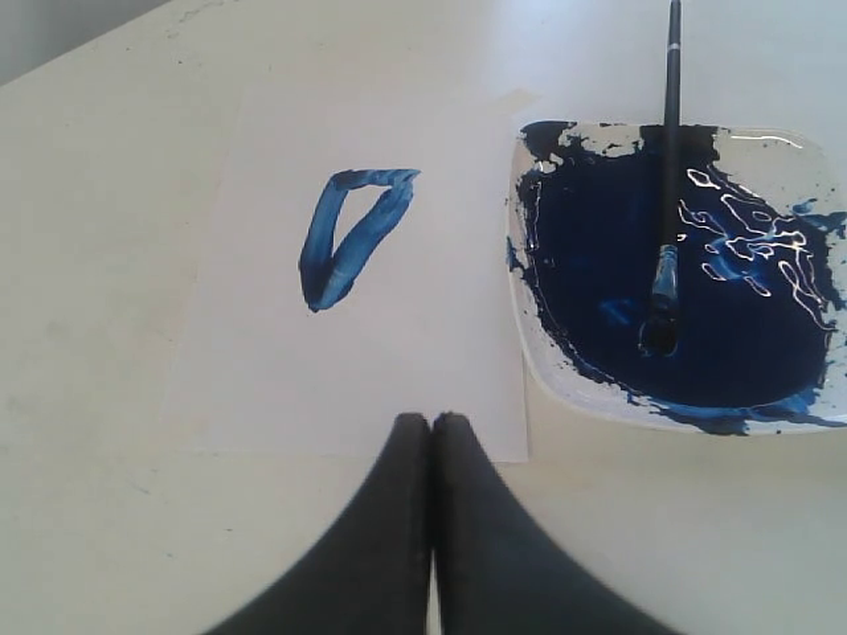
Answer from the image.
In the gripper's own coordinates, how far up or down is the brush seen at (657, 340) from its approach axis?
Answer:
9.7 centimeters down
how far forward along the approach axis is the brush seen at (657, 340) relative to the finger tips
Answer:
26.0 centimeters
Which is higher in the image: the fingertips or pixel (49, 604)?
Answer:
the fingertips
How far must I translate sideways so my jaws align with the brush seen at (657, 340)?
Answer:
14.1 centimeters to the right
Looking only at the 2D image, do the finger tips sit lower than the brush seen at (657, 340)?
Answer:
yes
